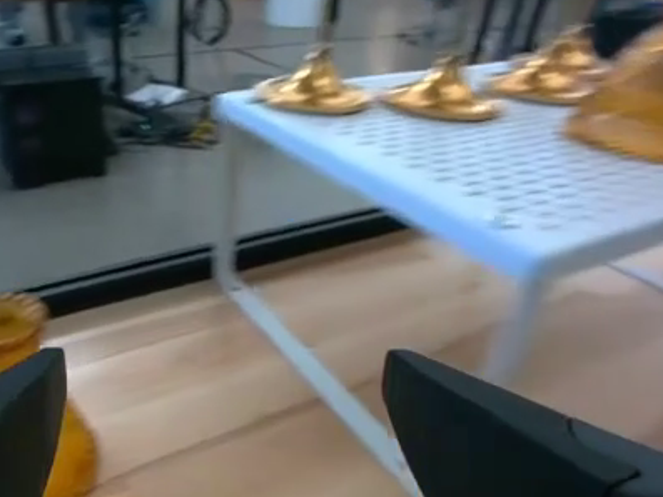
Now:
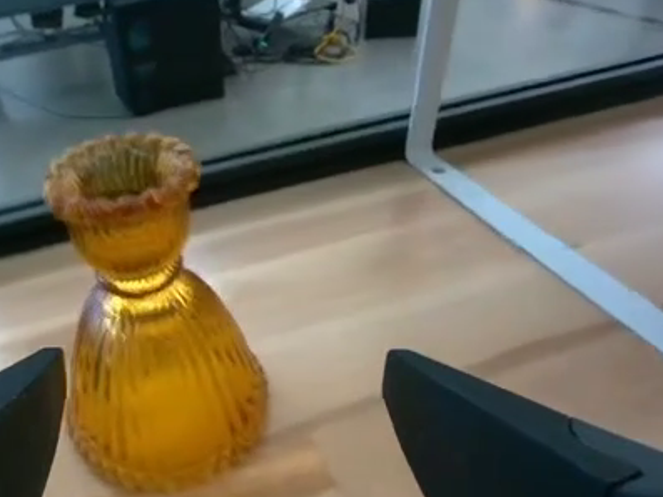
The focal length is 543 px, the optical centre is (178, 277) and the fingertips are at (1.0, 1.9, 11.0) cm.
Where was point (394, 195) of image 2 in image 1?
[203, 307]
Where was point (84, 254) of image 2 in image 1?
out of view
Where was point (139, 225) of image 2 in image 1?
[8, 358]
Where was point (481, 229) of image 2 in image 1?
[255, 333]
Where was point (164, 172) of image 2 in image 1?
[24, 326]
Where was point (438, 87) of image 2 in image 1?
[233, 228]
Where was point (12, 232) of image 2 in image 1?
out of view
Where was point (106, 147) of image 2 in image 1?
out of view
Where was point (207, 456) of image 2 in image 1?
out of view
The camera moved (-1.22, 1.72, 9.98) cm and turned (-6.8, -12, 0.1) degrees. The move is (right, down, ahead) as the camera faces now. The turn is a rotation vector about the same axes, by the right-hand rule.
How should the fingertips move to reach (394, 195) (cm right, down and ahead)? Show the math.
Same point in image 1: (203, 307)
Lens distortion: small
Corrected for the turn = (203, 307) rotated by (6.8, 12, -0.1) degrees = (320, 242)
Shift in x = 320 - 394 = -74 px
Pixels from centre = 320 - 178 = 142 px
Depth = (focal length · move right - pixels from centre · move ahead) / shift = (543 · (-1.22) - 142 · 9.98) / (-74) = (-662.46 - 1417.16) / (-74) = -2079.62 / (-74) = 28.1 cm
Right of the camera = (x - centre x) · depth / focal length = (394 - 178) · 28.1 / 543 = 11.2 cm
Down from the camera = (y - centre y) · depth / focal length = (195 - 277) · 28.1 / 543 = -4.2 cm
From the fingertips = (right, down, depth) - fingertips = (11.2, -4.2, 28.1) - (1.0, 1.9, 11.0) = (10.2, -6.1, 17.1) cm
Would closing now pinch that exact spot? no
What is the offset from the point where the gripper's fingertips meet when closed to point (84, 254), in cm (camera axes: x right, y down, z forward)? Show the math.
Same point in image 1: out of view, so can't triangulate
Depth by eye ≈ 13.0 cm
Right of the camera = (x - centre x) · depth / focal length = (84 - 178) · 13.0 / 543 = -2.3 cm
Down from the camera = (y - centre y) · depth / focal length = (254 - 277) · 13.0 / 543 = -0.6 cm
From the fingertips = (right, down, depth) - fingertips = (-2.3, -0.6, 13.0) - (1.0, 1.9, 11.0) = (-3.3, -2.5, 2.0) cm
Would closing now pinch that exact spot? no
